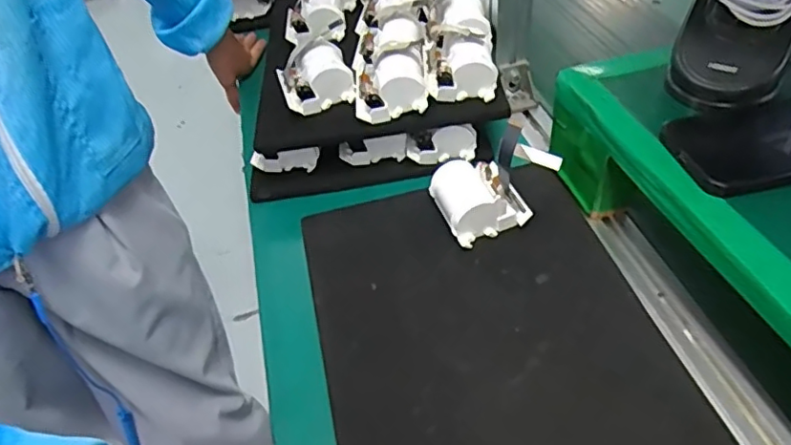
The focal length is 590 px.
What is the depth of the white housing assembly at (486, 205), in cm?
53.4
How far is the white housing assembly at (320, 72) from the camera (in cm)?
60.2
